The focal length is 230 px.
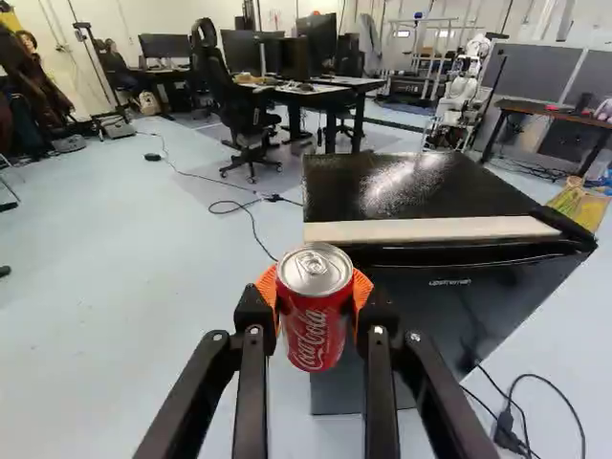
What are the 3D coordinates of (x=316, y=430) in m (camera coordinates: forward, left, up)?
(0.794, -0.006, -0.671)

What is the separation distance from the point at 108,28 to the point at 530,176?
6.725m

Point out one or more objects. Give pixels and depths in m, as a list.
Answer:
- fridge door (449,320): 0.454 m
- red can (314,336): 0.174 m

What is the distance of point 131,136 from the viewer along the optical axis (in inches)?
135.06

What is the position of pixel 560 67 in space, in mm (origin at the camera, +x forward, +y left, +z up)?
(2276, -2601, 1826)

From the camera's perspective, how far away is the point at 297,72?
2.062 metres

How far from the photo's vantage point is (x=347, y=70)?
2.654 meters

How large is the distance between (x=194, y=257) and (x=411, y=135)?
3.541 m

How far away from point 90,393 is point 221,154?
2.594 m

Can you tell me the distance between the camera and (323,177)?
559mm

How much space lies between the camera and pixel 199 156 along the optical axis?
9.075 feet

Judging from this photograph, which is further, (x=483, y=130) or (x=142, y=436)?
(x=483, y=130)

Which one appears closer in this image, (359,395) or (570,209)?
(359,395)

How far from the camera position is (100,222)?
171.3 centimetres

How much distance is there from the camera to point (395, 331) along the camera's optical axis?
134 millimetres

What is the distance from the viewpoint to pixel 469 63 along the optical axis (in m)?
2.182

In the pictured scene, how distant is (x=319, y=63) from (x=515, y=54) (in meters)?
2.256
